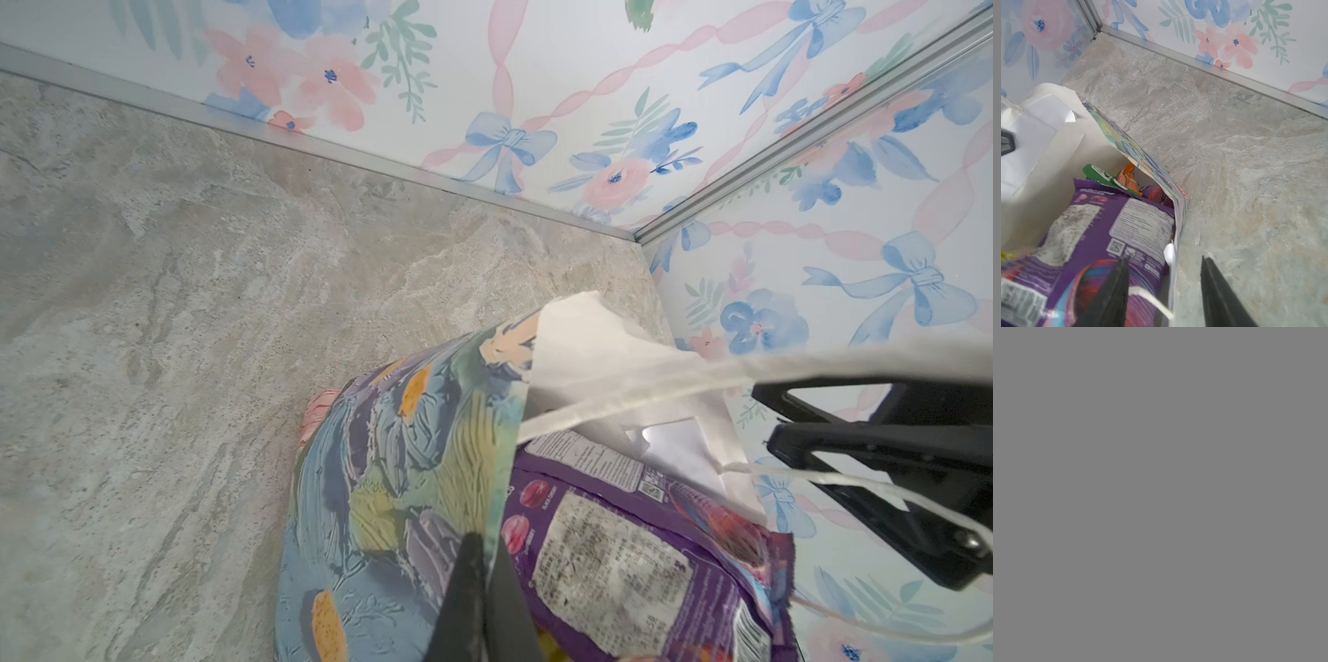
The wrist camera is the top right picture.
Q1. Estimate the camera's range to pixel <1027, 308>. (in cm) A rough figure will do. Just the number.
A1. 12

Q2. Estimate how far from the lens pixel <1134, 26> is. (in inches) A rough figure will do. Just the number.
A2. 21

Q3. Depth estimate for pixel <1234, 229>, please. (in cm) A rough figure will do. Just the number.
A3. 34

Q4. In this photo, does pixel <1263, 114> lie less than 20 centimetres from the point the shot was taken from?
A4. no

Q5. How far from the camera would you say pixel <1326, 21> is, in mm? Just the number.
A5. 282

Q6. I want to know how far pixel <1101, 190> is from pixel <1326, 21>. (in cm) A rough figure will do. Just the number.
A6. 40

